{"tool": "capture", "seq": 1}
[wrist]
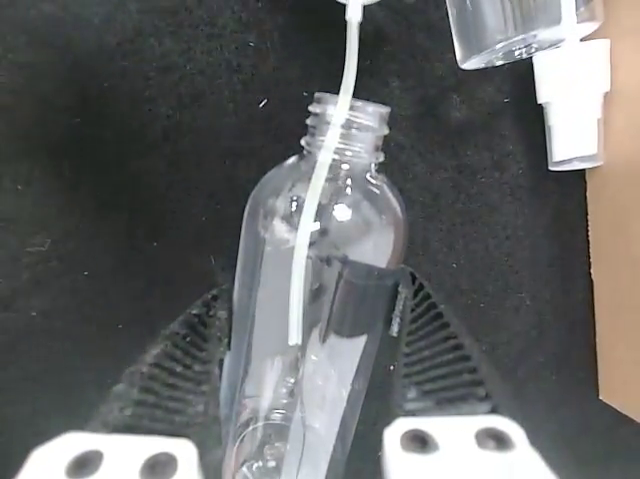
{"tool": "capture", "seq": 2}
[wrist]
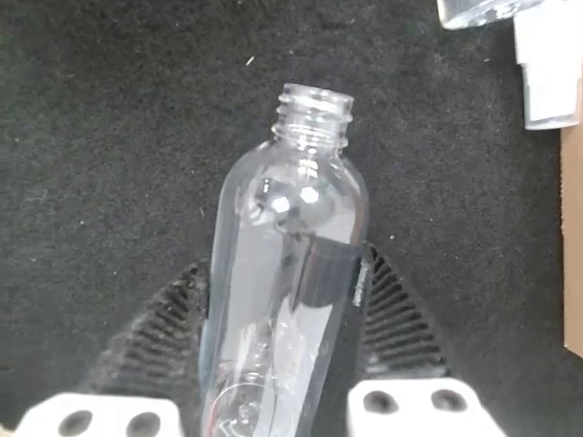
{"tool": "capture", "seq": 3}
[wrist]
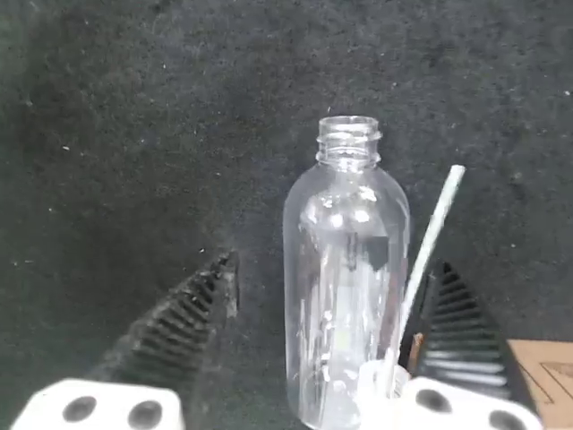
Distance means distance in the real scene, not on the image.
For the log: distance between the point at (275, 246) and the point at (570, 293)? Approximately 5.2 in.
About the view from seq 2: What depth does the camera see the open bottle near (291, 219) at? Approximately 5.2 in.
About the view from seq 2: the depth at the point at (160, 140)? Approximately 5.5 in.
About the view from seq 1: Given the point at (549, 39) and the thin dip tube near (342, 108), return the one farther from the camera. The point at (549, 39).
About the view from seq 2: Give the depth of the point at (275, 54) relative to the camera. Approximately 5.6 in.
